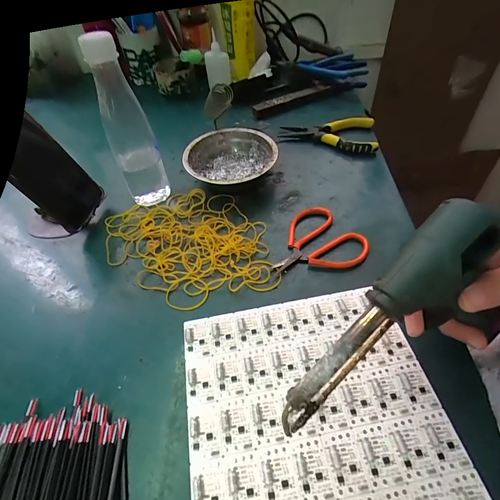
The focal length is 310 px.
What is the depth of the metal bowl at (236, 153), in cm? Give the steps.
Endpoints: (182, 155), (278, 155)
Actual size ~ 13.8 cm
Size in pixels = 278 - 182 = 96 px
Distance from the camera = focal length * actual size / size in pixels = 310 * 13.8 / 96 = 44.6 cm
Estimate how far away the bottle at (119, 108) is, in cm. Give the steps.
Endpoints: (88, 32), (157, 204)
Actual size ~ 22.3 cm
Size in pixels = sqrt((157 - 88)**2 + (204 - 32)**2) = 185 px
Distance from the camera = focal length * actual size / size in pixels = 310 * 22.3 / 185 = 37.4 cm
